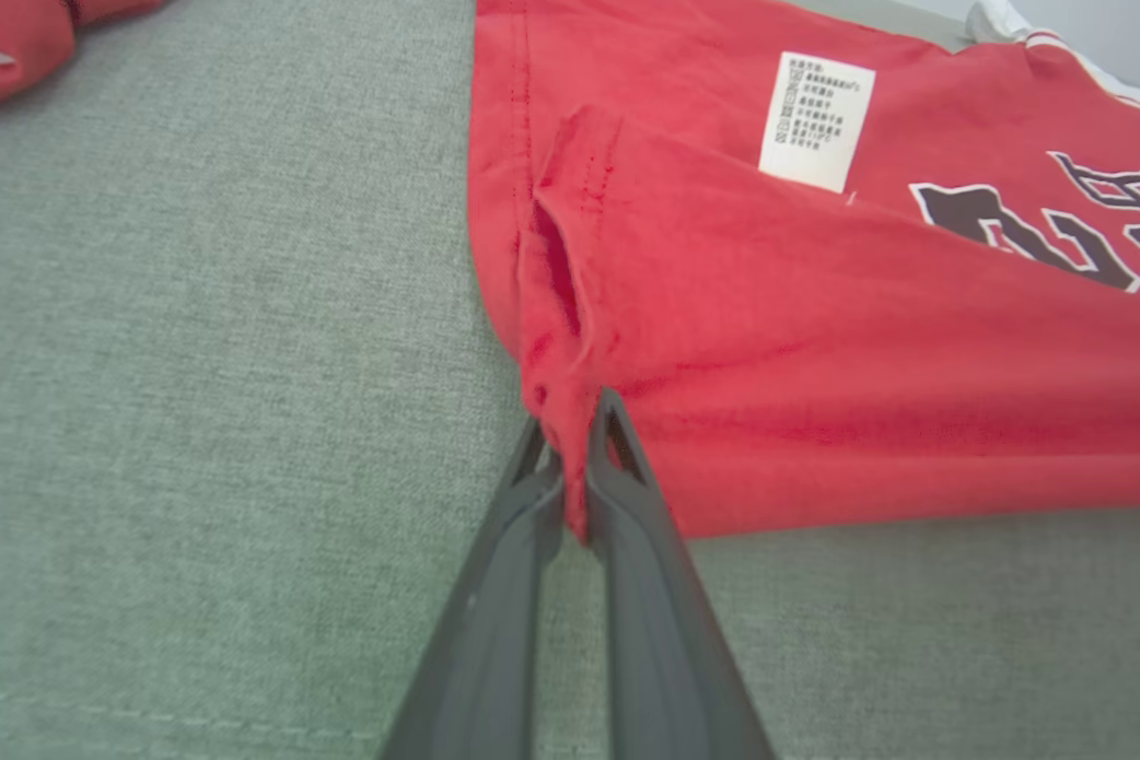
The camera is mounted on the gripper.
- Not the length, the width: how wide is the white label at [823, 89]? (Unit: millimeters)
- It measures about 26 mm.
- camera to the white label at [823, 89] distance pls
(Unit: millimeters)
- About 140 mm.
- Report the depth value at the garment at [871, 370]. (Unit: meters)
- Around 0.132 m.
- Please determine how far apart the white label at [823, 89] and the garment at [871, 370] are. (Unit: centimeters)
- approx 7.7 cm
